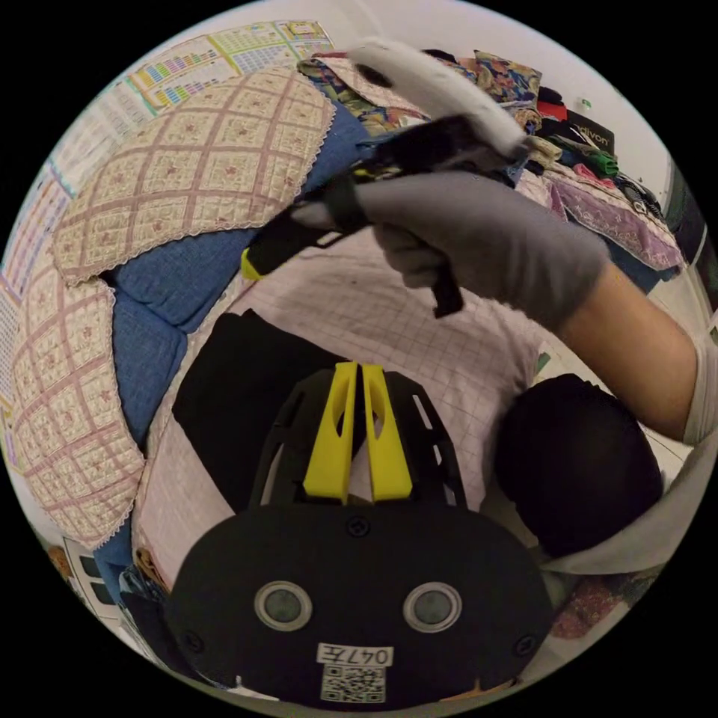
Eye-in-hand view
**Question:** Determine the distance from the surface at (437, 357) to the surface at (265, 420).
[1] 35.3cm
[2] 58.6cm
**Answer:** [1] 35.3cm

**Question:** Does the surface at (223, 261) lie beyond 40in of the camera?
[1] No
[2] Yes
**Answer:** [1] No

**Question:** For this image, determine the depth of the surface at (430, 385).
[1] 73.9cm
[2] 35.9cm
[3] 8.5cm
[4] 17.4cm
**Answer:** [2] 35.9cm

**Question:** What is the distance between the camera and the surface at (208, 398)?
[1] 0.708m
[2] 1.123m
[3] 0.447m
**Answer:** [3] 0.447m

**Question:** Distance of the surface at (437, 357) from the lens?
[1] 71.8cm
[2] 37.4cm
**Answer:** [2] 37.4cm

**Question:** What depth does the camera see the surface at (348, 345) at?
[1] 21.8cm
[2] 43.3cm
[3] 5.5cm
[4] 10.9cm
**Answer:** [2] 43.3cm

